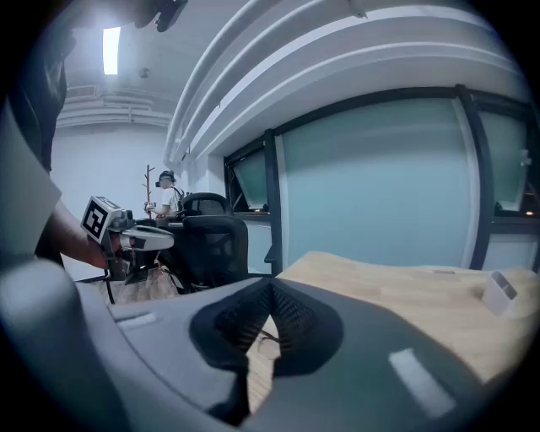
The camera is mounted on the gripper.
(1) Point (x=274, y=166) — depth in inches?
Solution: 49.6 inches
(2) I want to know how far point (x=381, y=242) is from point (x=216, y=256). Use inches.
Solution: 44.0 inches
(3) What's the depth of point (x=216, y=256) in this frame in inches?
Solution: 21.7 inches
